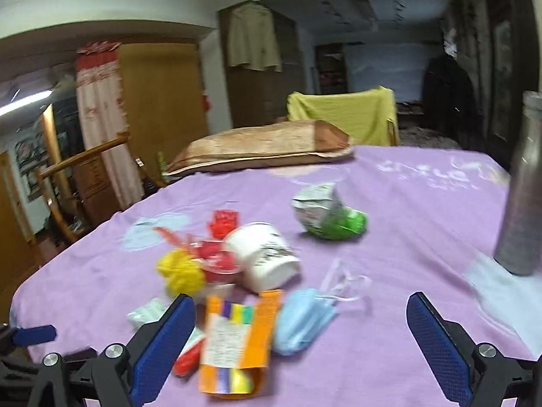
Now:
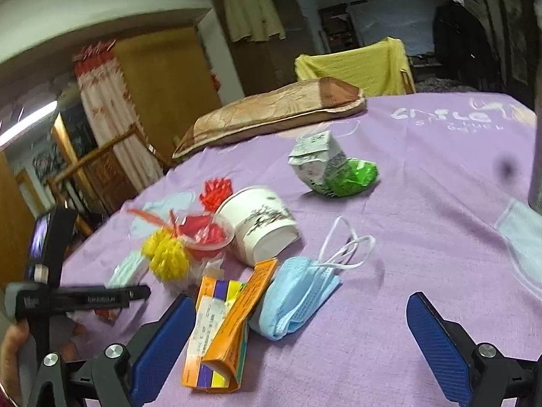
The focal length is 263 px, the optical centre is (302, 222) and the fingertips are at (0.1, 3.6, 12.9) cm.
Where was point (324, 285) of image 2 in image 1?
[325, 314]
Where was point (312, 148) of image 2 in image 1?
[316, 196]
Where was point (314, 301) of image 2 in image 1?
[317, 326]
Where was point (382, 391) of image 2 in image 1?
[378, 396]
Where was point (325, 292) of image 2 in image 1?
[325, 319]
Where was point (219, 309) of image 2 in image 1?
[231, 327]
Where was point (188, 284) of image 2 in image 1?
[199, 302]
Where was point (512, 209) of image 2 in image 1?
[479, 261]
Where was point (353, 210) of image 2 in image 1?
[344, 252]
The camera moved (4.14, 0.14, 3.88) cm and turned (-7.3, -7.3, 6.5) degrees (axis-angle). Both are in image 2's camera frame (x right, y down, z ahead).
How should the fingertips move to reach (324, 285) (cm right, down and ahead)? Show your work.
Match in image 1: (325, 314)
Lens distortion: small
With the camera's turn undone = (325, 314) rotated by (7.3, 7.3, -6.5) degrees = (366, 274)
Disparity in x = 366 − 324 = 42 px
Pixels from centre = 366 − 302 = 64 px
Depth = (focal length × move right − pixels from centre × move ahead) / disparity = (263 × 4.14 − 64 × 3.88) / 42 = (1088.82 − 248.32) / 42 = 840.5 / 42 = 20.0 cm
Right of the camera = (x − centre x) × depth / focal length = (324 − 302) × 20.0 / 263 = 1.7 cm
Down from the camera = (y − centre y) × depth / focal length = (285 − 222) × 20.0 / 263 = 4.8 cm
From the fingertips = (right, down, depth) − fingertips = (1.7, 4.8, 20.0) − (0.1, 3.6, 12.9) = (1.6, 1.2, 7.1) cm
Would the fingertips close on that exact spot? no
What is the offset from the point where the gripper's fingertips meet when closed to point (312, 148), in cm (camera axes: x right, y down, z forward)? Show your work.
Match in image 1: (316, 196)
Lens distortion: small
With the camera's turn undone = (316, 196) rotated by (7.3, 7.3, -6.5) degrees = (346, 158)
Disparity in x = 346 − 312 = 34 px
Pixels from centre = 346 − 302 = 44 px
Depth = (focal length × move right − pixels from centre × move ahead) / disparity = (263 × 4.14 − 44 × 3.88) / 34 = (1088.82 − 170.72) / 34 = 918.1 / 34 = 27.0 cm
Right of the camera ≈ 1.0 cm
Down from the camera ≈ -7.8 cm
From the fingertips = (right, down, depth) − fingertips = (1.0, -7.8, 27.0) − (0.1, 3.6, 12.9) = (0.9, -11.4, 14.1) cm
Would the fingertips close on that exact spot? no
